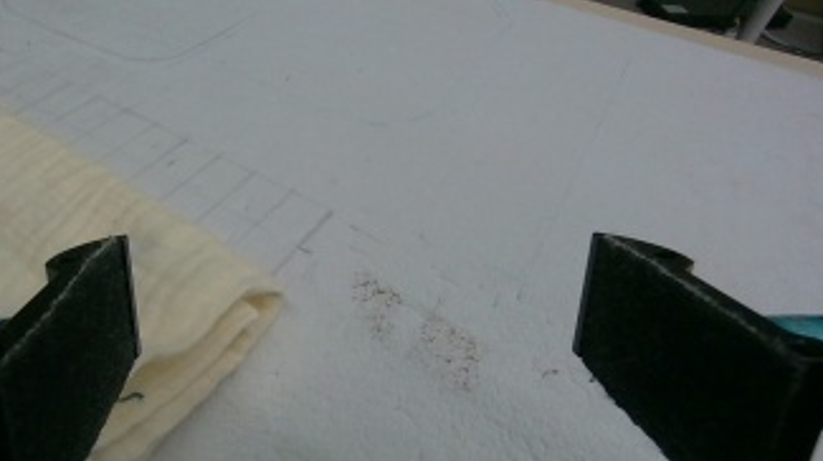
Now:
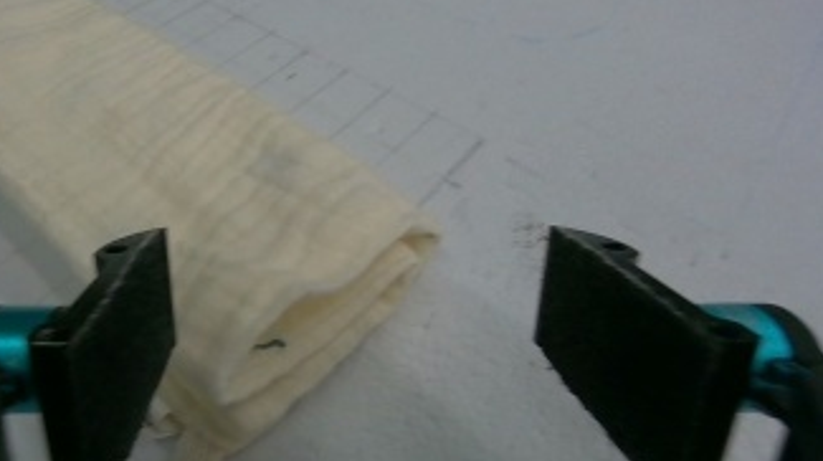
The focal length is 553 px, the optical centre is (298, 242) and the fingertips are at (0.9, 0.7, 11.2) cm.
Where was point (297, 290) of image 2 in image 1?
[150, 353]
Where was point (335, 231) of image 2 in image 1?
[183, 302]
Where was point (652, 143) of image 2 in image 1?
[469, 207]
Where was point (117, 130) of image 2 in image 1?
[5, 223]
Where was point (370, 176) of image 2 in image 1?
[221, 249]
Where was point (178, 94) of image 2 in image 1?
[59, 187]
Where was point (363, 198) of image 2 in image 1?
[209, 270]
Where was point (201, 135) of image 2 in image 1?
[77, 223]
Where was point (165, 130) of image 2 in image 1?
[47, 220]
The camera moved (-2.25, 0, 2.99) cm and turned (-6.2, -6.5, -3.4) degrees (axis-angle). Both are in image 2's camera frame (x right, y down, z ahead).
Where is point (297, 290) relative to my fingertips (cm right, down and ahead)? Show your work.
In image 1: (150, 353)
Lens distortion: small
Corrected for the turn = (150, 353) rotated by (6.2, 6.5, 3.4) degrees = (213, 283)
Shift in x = 213 - 297 = -84 px
Pixels from centre = 213 - 298 = -85 px
Depth = (focal length * move right - pixels from centre * move ahead) / shift = (553 * (-2.25) - (-85) * 2.99) / (-84) = (-1244.25 - (-254.15)) / (-84) = -990.1 / (-84) = 11.8 cm
Right of the camera = (x - centre x) * depth / focal length = (297 - 298) * 11.8 / 553 = 0.0 cm
Down from the camera = (y - centre y) * depth / focal length = (290 - 242) * 11.8 / 553 = 1.0 cm
Offset = (right, down, depth) - fingertips = (0.0, 1.0, 11.8) - (0.9, 0.7, 11.2) = (-0.9, 0.3, 0.6) cm
Between the fingers? yes
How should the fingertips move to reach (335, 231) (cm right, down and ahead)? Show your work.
In image 1: (183, 302)
Lens distortion: small
Corrected for the turn = (183, 302) rotated by (6.2, 6.5, 3.4) degrees = (246, 236)
Shift in x = 246 - 335 = -89 px
Pixels from centre = 246 - 298 = -52 px
Depth = (focal length * move right - pixels from centre * move ahead) / shift = (553 * (-2.25) - (-52) * 2.99) / (-89) = (-1244.25 - (-155.48)) / (-89) = -1088.77 / (-89) = 12.2 cm
Right of the camera = (x - centre x) * depth / focal length = (335 - 298) * 12.2 / 553 = 0.8 cm
Down from the camera = (y - centre y) * depth / focal length = (231 - 242) * 12.2 / 553 = -0.2 cm
Offset = (right, down, depth) - fingertips = (0.8, -0.2, 12.2) - (0.9, 0.7, 11.2) = (-0.1, -0.9, 1.0) cm
Between the fingers? maybe
